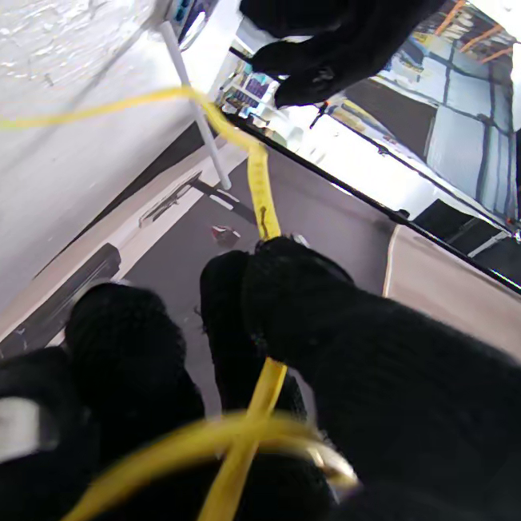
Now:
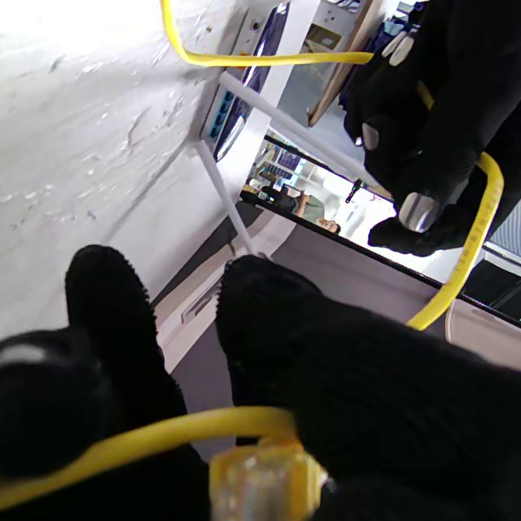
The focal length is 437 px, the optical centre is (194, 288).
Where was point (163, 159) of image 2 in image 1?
[126, 34]
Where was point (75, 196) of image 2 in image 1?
[32, 51]
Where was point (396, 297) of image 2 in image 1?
[347, 220]
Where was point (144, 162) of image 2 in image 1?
[105, 32]
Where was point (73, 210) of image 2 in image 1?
[29, 68]
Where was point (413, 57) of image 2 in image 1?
out of view
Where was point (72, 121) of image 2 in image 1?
out of view
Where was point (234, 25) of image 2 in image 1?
out of view
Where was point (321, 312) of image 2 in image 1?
on the gripper
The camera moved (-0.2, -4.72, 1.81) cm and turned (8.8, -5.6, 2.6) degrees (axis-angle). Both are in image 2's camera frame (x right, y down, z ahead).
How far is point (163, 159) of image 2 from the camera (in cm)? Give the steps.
In image 1: (126, 34)
Lens distortion: small
With the camera's turn undone = (126, 34) rotated by (-8.8, 5.6, -2.6) degrees = (164, 121)
Disparity in y = 121 - 159 = -38 px
Pixels from centre = 121 - 288 = -167 px
Depth = (focal length × move down - pixels from centre × move ahead) / disparity = (437 × (-4.72) - (-167) × 1.81) / (-38) = (-2062.64 - (-302.27)) / (-38) = -1760.37 / (-38) = 46.3 cm
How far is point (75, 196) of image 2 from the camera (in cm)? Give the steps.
In image 1: (32, 51)
Lens distortion: small
With the camera's turn undone = (32, 51) rotated by (-8.8, 5.6, -2.6) degrees = (80, 143)
Disparity in y = 143 - 196 = -53 px
Pixels from centre = 143 - 288 = -145 px
Depth = (focal length × move down - pixels from centre × move ahead) / disparity = (437 × (-4.72) - (-145) × 1.81) / (-53) = (-2062.64 - (-262.45)) / (-53) = -1800.19 / (-53) = 34.0 cm
